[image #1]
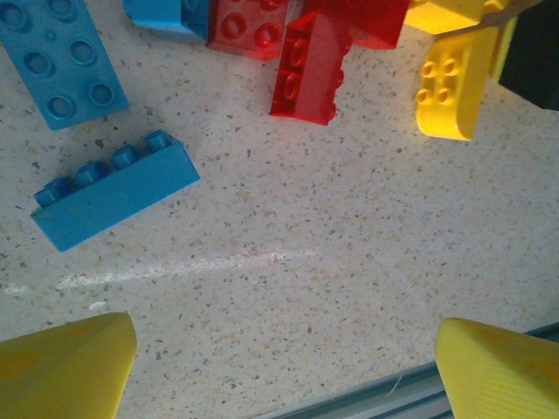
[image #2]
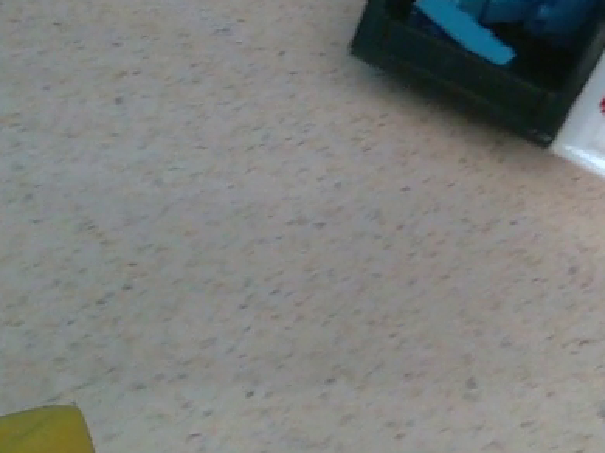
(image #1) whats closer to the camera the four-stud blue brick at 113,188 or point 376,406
the four-stud blue brick at 113,188
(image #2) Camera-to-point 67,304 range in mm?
281 mm
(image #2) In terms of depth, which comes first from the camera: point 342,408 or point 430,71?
point 342,408
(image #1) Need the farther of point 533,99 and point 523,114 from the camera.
point 523,114
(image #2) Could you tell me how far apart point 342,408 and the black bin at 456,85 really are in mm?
176 mm
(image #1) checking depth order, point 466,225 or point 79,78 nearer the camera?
point 79,78
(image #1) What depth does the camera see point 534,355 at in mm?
68 mm
